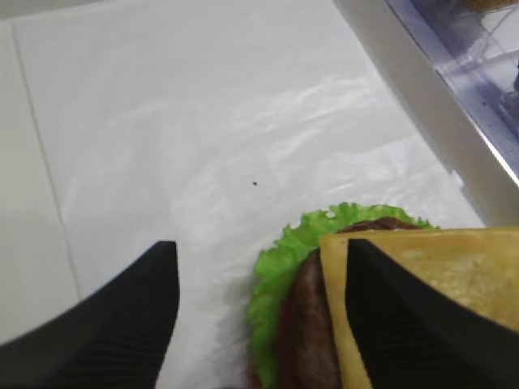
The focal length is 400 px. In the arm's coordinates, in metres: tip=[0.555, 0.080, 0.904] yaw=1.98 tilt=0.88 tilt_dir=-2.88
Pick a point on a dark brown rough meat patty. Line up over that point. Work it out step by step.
Dark brown rough meat patty: pixel (309, 365)
Spot straight below the gripper: (234, 308)
Offset right in the picture ≈ 0.022 m
Offset up in the picture ≈ -0.026 m
Picture right, in the arm's axes = (cos(yaw), sin(yaw)) = (cos(1.98), sin(1.98)) = (-0.398, 0.917)
Picture up, in the arm's axes = (-sin(yaw), cos(yaw)) = (-0.917, -0.398)
Move = offset right × picture right + offset up × picture up = 0.022 × (-0.398, 0.917) + (-0.026) × (-0.917, -0.398) = (0.015, 0.031) m
Goal = tip + move = (0.555, 0.080) + (0.015, 0.031) = (0.570, 0.111) m
Distance to move = √(0.015² + 0.031²) = 0.034 m
Lined up before the move (within 0.02 m)? 0.034 ≥ 0.02, so no
